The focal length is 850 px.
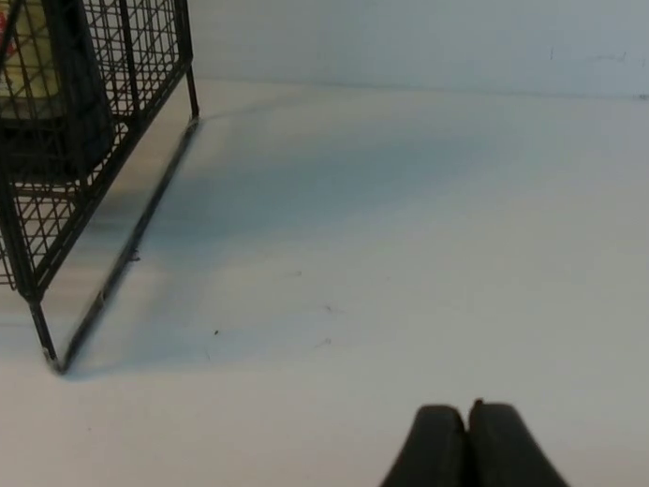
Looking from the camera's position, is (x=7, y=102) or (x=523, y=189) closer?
(x=7, y=102)

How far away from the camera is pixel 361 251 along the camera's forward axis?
44.0cm

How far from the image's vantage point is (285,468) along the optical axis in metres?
0.327

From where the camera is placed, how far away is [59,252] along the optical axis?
369 mm

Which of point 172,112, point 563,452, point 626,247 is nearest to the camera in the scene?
point 563,452

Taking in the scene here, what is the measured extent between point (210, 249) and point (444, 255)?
120 millimetres

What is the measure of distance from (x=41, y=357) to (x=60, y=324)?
0.020 metres

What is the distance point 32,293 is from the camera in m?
0.345

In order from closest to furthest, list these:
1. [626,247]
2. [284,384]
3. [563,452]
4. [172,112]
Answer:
[563,452], [284,384], [626,247], [172,112]

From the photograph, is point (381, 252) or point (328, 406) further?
point (381, 252)

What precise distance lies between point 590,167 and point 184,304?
25.5 centimetres

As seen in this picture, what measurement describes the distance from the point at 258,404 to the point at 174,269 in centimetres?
10.6

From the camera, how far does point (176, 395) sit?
0.362 m

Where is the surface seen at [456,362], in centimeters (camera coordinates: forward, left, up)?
(37.0, -5.8, -5.3)

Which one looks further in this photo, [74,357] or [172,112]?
[172,112]

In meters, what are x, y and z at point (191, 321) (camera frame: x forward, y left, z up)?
(0.400, 0.060, -0.036)

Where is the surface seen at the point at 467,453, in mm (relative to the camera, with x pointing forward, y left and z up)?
(98, -17, -25)

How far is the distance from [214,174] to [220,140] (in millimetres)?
40

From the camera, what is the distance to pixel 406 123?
55.3cm

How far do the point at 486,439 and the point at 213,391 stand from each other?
273mm

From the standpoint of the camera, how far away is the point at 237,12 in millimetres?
577

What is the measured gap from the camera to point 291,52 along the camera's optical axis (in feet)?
1.930

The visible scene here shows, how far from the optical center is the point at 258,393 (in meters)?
0.361
